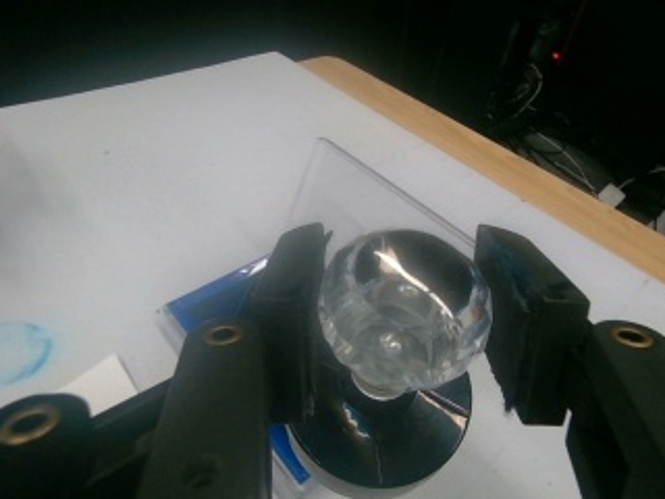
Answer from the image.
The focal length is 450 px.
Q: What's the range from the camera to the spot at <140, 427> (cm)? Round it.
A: 7cm
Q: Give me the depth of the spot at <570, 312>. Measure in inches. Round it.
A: 3in
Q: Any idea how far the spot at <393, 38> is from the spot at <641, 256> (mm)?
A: 1207mm
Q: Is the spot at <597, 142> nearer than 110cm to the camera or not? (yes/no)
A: No
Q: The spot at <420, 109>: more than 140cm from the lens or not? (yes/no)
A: No
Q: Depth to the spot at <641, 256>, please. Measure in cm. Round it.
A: 38cm
